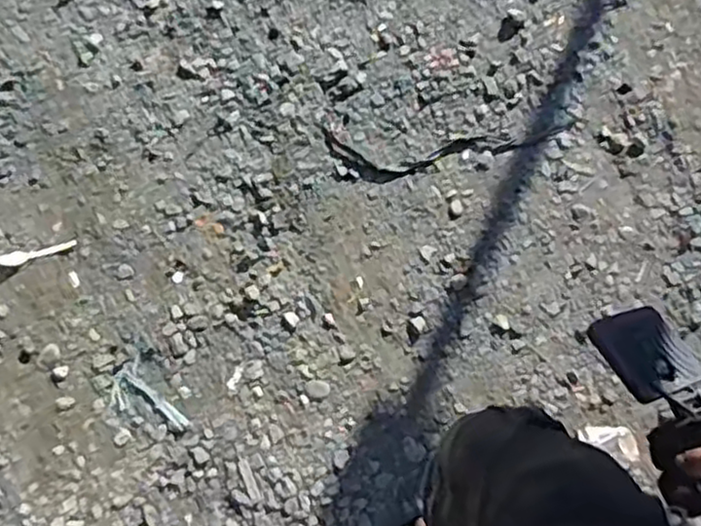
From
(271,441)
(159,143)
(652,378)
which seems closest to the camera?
(652,378)

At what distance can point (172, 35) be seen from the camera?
1.639m

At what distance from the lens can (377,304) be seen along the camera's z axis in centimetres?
148.7

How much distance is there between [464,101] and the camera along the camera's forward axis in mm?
1608

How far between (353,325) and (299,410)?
0.655 ft

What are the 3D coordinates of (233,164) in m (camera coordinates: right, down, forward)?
(-0.250, -0.211, 1.555)

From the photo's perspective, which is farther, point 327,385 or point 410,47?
point 410,47

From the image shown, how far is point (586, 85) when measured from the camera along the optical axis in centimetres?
162.2

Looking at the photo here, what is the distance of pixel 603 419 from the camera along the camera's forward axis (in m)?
1.427

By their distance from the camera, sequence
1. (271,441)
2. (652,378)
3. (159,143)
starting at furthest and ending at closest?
(159,143) → (271,441) → (652,378)

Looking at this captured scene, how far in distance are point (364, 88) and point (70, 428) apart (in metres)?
0.931

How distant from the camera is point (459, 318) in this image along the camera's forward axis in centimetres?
148.0

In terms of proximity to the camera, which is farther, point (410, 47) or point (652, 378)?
point (410, 47)

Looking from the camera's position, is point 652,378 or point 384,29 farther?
point 384,29

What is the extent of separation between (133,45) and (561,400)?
1204 mm

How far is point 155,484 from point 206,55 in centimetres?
91.6

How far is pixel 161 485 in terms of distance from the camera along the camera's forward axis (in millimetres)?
1400

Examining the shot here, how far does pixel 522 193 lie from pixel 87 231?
3.028 feet

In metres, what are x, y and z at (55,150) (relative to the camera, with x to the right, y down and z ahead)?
(-0.632, -0.241, 1.578)

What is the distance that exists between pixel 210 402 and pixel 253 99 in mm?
655

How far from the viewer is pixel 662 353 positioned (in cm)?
78.8

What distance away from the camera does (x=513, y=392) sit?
1.446m

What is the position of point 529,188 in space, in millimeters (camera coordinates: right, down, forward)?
(389, -162, 1554)
